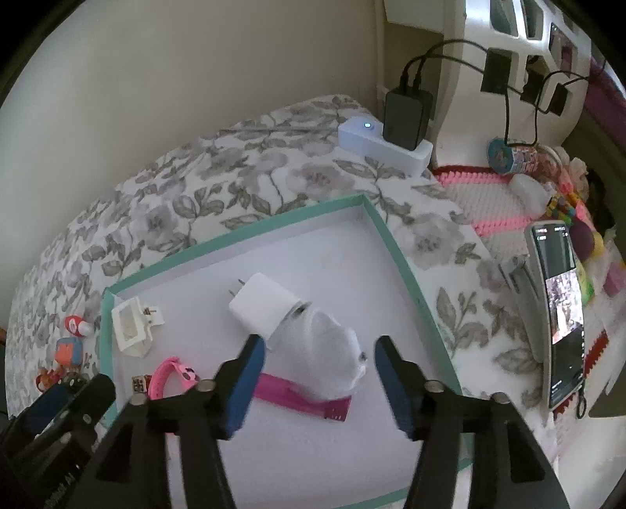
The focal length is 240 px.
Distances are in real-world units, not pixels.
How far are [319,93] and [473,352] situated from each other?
502mm

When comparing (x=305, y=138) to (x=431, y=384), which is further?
(x=305, y=138)

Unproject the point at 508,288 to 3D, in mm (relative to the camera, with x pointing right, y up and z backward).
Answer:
(183, -12, -178)

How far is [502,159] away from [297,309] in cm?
33.4

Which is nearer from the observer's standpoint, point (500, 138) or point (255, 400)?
point (255, 400)

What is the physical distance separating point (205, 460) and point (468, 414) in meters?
0.082

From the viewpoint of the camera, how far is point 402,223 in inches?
8.67

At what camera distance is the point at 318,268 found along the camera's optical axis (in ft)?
0.671

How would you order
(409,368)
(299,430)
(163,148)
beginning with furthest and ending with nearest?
(163,148)
(299,430)
(409,368)

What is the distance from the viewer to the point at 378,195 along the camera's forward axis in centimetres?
23.9

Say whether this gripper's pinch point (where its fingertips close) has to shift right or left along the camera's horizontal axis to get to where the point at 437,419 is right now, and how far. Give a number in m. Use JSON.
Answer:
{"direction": "right", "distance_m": 0.035}

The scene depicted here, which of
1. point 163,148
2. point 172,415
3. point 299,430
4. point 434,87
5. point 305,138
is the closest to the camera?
point 172,415

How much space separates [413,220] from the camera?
0.221m

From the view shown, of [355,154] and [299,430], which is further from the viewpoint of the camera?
[355,154]

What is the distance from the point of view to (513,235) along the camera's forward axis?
0.216 m

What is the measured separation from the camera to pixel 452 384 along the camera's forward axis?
133 mm

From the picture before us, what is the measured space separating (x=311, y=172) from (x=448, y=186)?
0.552 feet

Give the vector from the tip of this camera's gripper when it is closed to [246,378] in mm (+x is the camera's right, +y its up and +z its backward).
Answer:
(-29, -3, 43)

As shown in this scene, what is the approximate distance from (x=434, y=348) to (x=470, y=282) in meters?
0.078

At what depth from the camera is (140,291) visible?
8.30 inches

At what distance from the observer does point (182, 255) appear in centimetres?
19.9

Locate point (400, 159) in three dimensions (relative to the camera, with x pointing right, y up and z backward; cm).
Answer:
(9.5, 13.4, -24.3)

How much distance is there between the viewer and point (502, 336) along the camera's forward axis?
159 mm

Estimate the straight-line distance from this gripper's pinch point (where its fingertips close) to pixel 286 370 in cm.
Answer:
5.8

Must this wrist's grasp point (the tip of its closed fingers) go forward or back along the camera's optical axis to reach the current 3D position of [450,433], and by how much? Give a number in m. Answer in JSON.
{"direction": "back", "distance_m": 0.079}

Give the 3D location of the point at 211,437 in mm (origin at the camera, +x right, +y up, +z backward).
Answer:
(-30, -45, -52)

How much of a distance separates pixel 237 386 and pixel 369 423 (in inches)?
4.57
